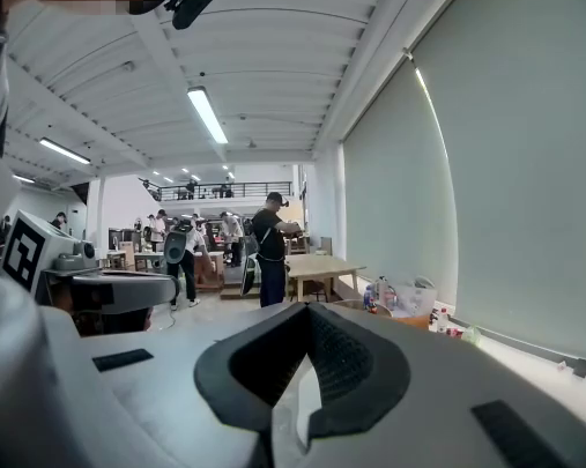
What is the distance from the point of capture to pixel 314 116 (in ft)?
7.735

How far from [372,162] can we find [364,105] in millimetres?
700

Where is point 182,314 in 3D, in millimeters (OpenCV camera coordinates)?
(-1644, 1214, 2293)

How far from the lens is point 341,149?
2.568 metres

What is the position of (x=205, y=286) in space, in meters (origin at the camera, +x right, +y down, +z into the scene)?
(-1.783, 1.071, 3.354)

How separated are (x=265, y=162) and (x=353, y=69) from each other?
8.455ft

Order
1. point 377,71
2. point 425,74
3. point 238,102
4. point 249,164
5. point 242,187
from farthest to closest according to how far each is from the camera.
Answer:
point 242,187 → point 249,164 → point 238,102 → point 377,71 → point 425,74

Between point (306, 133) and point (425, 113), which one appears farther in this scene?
point (306, 133)

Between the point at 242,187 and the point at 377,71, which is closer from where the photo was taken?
the point at 377,71

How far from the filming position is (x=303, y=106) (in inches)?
84.18

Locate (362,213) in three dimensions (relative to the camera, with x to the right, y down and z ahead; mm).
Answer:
(879, -257, 2099)

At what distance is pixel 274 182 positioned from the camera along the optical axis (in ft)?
15.785

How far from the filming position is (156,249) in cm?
357.6

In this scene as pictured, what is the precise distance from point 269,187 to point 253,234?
3239mm

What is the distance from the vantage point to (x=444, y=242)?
0.963m

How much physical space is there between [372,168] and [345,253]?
4.519ft

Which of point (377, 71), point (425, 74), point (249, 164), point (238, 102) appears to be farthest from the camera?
point (249, 164)

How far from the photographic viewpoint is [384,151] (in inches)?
59.85

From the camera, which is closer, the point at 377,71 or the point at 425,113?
the point at 425,113

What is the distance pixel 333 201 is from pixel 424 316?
84.34 inches

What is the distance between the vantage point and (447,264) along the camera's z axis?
3.111 feet

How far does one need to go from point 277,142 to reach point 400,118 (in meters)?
2.525

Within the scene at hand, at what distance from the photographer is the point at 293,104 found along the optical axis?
2.078 metres
